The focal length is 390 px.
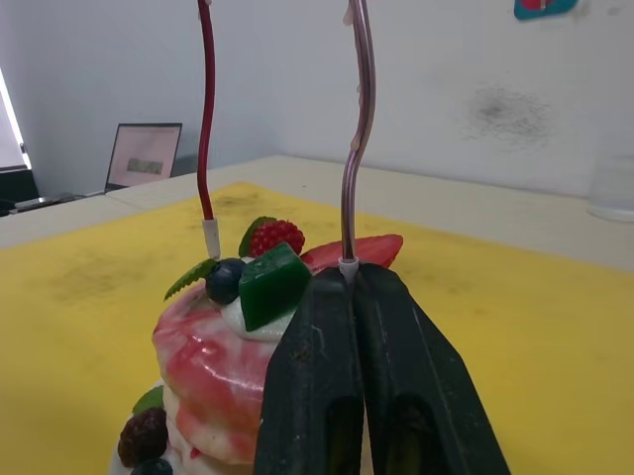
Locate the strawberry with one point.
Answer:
(361, 251)

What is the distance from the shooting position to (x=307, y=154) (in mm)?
887

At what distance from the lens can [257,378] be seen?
105 mm

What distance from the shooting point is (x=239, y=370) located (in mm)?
108

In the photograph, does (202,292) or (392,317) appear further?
(202,292)

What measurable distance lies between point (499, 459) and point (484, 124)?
2.123ft

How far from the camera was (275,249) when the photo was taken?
12.5cm

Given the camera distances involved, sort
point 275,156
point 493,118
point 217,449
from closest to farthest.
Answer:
point 217,449, point 493,118, point 275,156

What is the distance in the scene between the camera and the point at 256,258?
12.4cm

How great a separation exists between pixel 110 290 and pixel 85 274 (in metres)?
0.04

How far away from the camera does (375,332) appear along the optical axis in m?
0.07

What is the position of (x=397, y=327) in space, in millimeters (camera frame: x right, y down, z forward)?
(15, 17, 69)

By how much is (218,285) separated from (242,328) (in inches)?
0.62

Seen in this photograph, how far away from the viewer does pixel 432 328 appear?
0.230 ft

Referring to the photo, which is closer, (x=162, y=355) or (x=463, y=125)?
(x=162, y=355)

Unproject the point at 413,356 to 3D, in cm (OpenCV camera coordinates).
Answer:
(1.6, 2.0, 6.3)

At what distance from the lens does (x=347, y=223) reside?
104 mm
